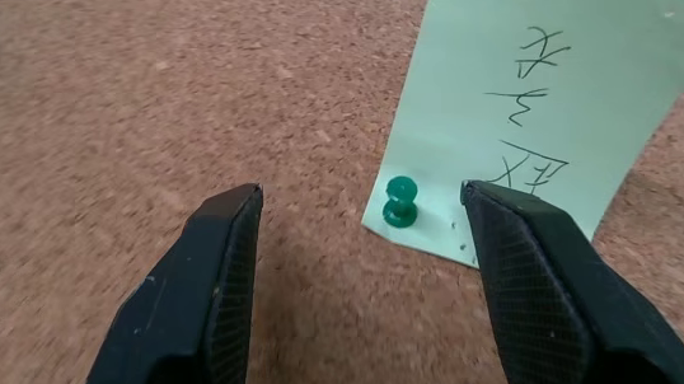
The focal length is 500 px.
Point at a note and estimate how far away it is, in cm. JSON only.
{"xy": [548, 92], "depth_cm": 10.3}
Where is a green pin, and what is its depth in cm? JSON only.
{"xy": [398, 204], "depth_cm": 11.0}
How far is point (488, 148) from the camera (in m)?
0.113
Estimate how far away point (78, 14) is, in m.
0.158
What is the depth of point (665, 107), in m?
0.094
